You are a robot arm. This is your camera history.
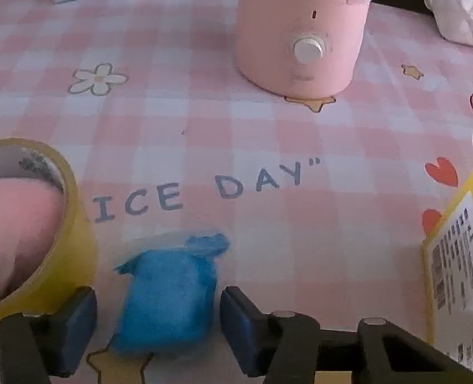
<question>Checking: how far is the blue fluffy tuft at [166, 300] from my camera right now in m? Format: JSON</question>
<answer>{"result_m": 0.145}</answer>
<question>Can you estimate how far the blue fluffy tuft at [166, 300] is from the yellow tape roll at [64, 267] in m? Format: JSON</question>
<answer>{"result_m": 0.039}</answer>
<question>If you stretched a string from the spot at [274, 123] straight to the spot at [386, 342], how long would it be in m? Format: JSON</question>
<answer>{"result_m": 0.179}</answer>
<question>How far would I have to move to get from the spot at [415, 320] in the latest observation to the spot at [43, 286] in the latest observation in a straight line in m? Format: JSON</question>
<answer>{"result_m": 0.157}</answer>
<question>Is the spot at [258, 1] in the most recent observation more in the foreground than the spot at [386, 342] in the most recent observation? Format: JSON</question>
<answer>{"result": false}</answer>
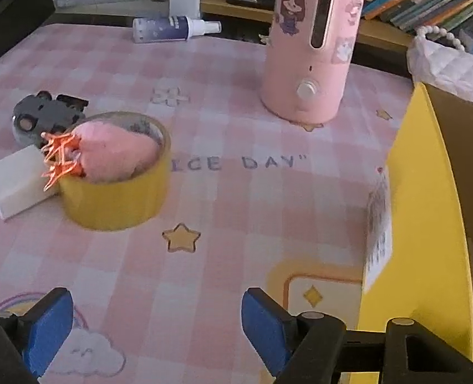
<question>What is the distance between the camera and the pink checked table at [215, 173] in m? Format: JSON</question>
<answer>{"result_m": 0.336}</answer>
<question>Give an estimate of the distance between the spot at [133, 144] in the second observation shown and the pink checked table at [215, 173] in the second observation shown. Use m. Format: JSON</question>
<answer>{"result_m": 0.091}</answer>
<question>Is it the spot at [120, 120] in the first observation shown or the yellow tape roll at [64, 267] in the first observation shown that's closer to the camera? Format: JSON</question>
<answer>{"result": "yellow tape roll at [64, 267] in the first observation shown"}</answer>
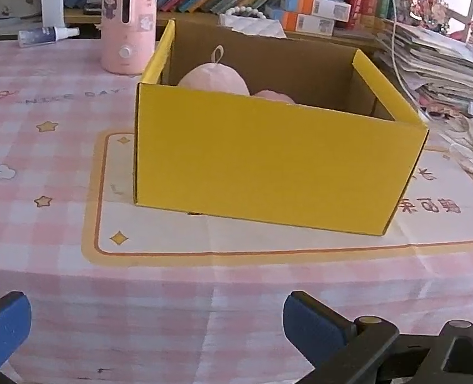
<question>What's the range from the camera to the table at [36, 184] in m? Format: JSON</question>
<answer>{"result_m": 0.361}</answer>
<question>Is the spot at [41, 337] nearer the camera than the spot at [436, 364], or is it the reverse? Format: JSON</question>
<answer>{"result": "spot at [436, 364]"}</answer>
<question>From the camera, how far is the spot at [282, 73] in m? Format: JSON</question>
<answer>{"result_m": 0.501}</answer>
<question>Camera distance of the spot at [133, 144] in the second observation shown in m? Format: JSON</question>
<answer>{"result_m": 0.261}</answer>
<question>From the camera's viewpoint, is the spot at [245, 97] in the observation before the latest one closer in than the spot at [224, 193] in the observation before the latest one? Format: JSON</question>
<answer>{"result": false}</answer>
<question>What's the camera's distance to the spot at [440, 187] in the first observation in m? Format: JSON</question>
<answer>{"result_m": 0.228}</answer>
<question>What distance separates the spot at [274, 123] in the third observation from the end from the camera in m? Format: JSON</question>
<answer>{"result_m": 0.245}</answer>
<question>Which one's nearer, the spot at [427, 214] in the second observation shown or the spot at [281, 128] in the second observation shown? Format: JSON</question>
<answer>{"result": "spot at [427, 214] in the second observation shown"}</answer>
